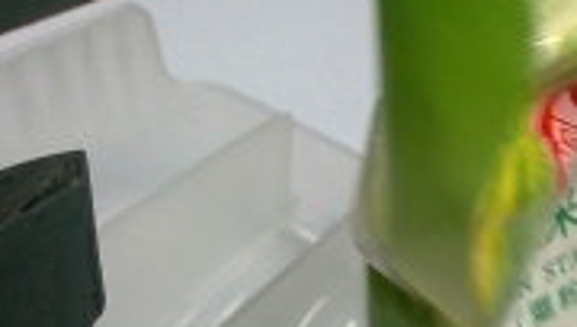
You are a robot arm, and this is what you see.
Please compute the straight-line distance between the bin wall at <65, 94> and the point at <367, 27>. A rough figure will do.
Answer: Roughly 244 mm.
the point at <274, 59> further than 200 mm from cam
Return a boolean.
Answer: True
What's the spatial distance between the point at <274, 59> and the point at <181, 46>? A rough figure will do.
Answer: Roughly 57 mm.
Is it the case that the bin wall at <65, 94> lies farther from the camera than the point at <277, 8>? Return a boolean.
Answer: False
Let me check the distance from the point at <88, 11> to the point at <351, 123>. A rough figure will do.
Answer: Roughly 200 mm.
Between the point at <277, 8> and the point at <351, 251>, what's the distance? A rough figure will do.
Answer: Roughly 276 mm.
Report the depth value at the point at <367, 27>. A rough figure will do.
Answer: Roughly 463 mm.
What is the depth value of the point at <351, 251>? A rough figure will do.
Answer: Roughly 240 mm.
